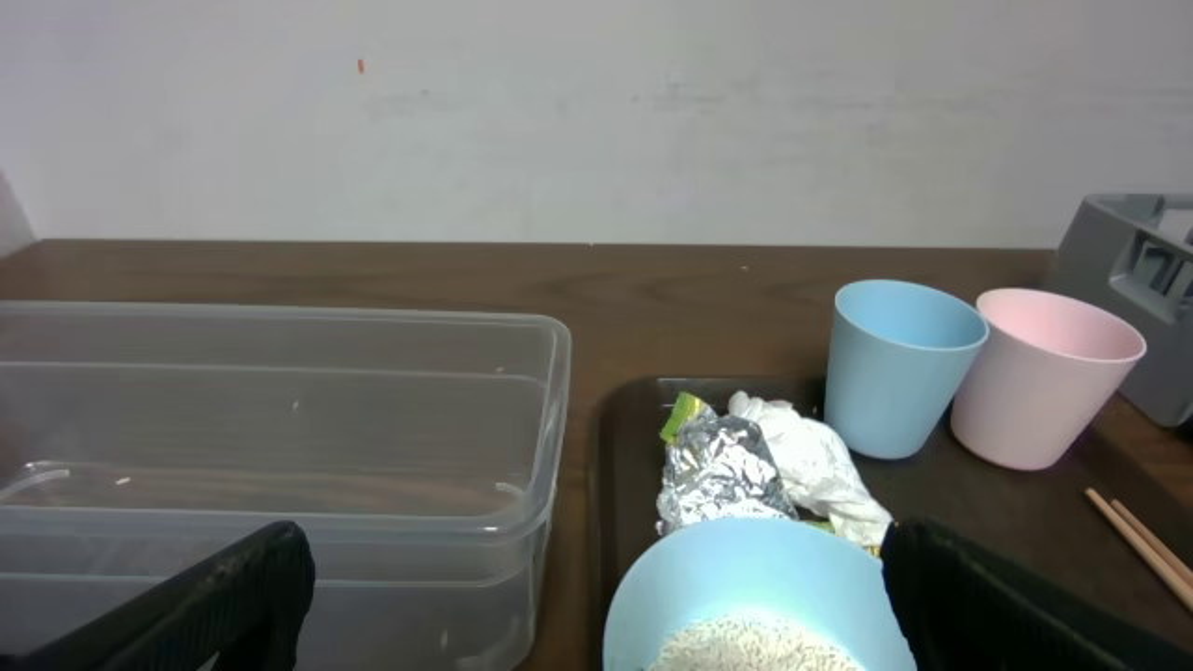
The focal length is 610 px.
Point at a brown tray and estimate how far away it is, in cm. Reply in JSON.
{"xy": [1026, 513], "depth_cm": 31.5}
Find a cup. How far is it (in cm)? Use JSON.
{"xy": [897, 353], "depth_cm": 29.9}
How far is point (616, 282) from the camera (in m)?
0.545
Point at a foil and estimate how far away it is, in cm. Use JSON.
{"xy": [722, 483], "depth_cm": 29.4}
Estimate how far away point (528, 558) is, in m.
0.202
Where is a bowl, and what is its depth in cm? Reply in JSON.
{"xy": [731, 567], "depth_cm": 24.8}
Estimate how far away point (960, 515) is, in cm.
31.3
